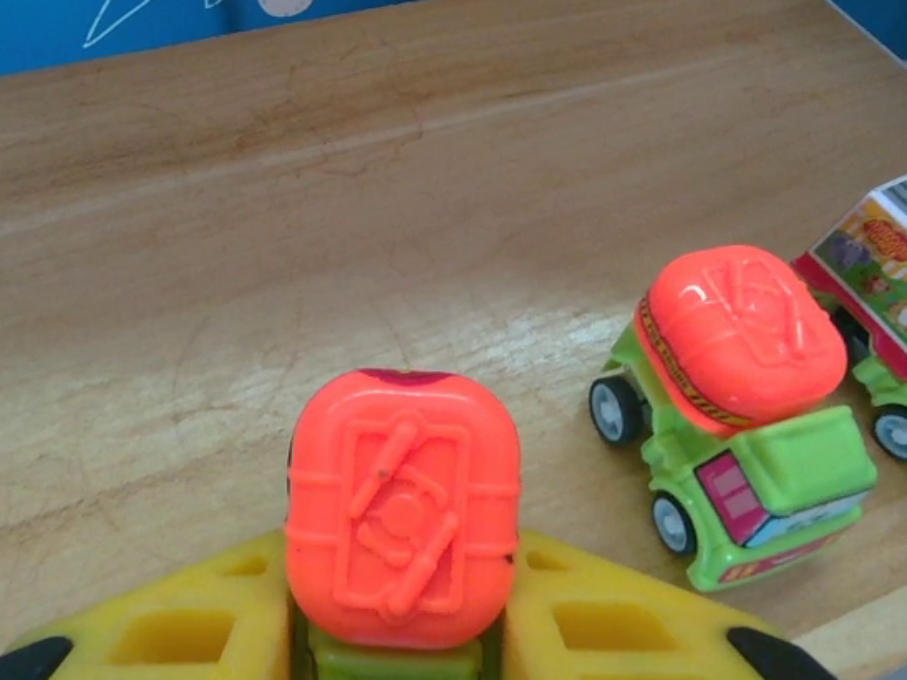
Would you mind estimating how wide the orange-topped car at pixel 727,360 is? No need to be exact.
36 mm
For this image, determine the depth of the orange-topped car at pixel 727,360. No need to be exact.
97 mm
Longest side of the orange-topped car at pixel 727,360 — how long? No need to be exact.
51 mm
